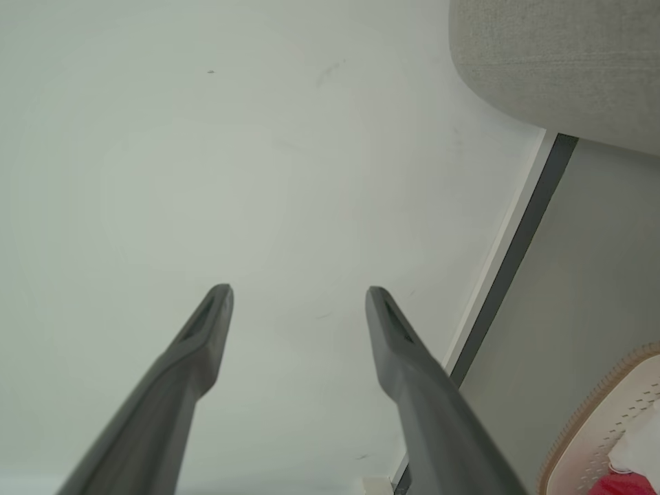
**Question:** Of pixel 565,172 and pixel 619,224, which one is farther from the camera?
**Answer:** pixel 565,172

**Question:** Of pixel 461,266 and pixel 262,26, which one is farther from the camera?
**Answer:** pixel 461,266

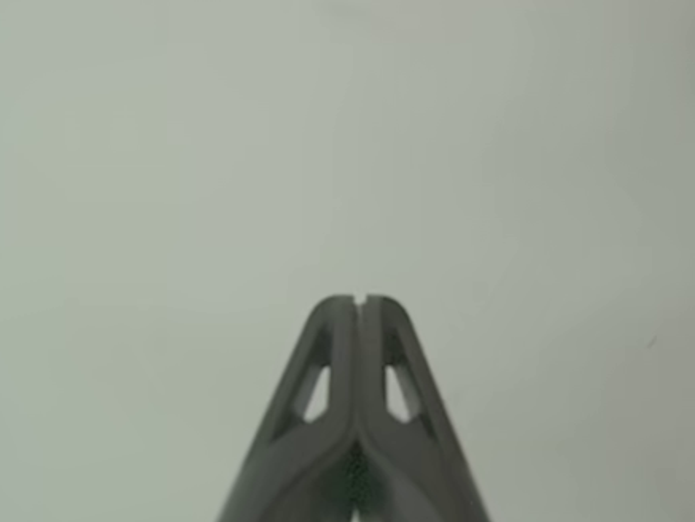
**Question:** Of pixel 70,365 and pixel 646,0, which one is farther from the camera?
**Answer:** pixel 70,365

